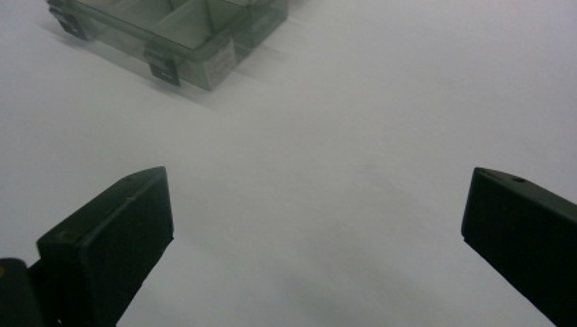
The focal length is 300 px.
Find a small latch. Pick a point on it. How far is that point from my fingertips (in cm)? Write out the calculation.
Where the fingertips would meet: pixel (311, 180), depth ≈ 11.2 cm
Small latch: pixel (162, 64), depth ≈ 22.6 cm
Forward = object depth − fingertip depth = 22.6 − 11.2 = 11.4 cm
Right of the fingertips ≈ -10.5 cm
Down from the fingertips ≈ -8.2 cm
Total distance = √(forward² + right² + down²) = √(11.4² + (-10.5)² + (-8.2)²) = 17.5 cm
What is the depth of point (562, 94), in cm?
24.3
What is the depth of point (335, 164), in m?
0.21
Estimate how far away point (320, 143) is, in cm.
21.5
